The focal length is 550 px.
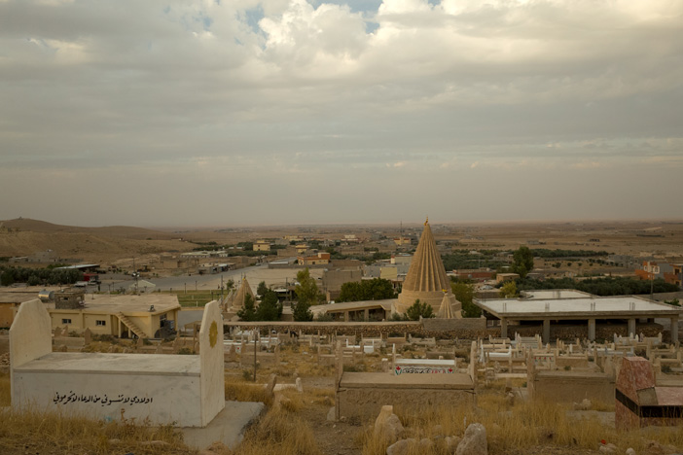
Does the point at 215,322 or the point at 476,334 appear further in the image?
the point at 476,334

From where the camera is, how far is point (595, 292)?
3972 centimetres

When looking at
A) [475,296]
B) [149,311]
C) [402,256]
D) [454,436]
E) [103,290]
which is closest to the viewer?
[454,436]

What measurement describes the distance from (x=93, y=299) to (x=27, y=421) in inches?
918

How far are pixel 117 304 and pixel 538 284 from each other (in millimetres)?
33602

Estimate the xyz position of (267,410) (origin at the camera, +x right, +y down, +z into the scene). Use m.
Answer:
(-1.08, 2.66, 7.97)

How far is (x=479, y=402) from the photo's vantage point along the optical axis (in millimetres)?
9641

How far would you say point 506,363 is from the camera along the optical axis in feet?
54.5

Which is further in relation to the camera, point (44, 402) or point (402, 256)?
point (402, 256)

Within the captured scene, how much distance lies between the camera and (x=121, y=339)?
22.3 m

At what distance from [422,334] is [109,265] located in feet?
214

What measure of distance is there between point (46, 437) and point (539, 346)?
16.6 meters

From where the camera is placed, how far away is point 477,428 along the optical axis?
5695 millimetres

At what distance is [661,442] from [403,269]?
52807 millimetres

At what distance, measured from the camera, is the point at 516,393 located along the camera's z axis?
420 inches

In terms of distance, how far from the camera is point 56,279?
5106 centimetres

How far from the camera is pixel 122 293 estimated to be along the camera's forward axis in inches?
1633

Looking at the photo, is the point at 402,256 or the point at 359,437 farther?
the point at 402,256

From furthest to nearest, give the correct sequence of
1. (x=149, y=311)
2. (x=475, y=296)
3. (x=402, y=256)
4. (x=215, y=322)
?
1. (x=402, y=256)
2. (x=475, y=296)
3. (x=149, y=311)
4. (x=215, y=322)

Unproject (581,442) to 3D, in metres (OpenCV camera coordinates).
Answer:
(2.79, 2.51, 6.40)

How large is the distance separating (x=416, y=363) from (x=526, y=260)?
4315cm

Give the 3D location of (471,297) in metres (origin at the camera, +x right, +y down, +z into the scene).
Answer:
(7.39, 3.96, 31.25)

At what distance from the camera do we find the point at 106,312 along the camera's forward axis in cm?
2378
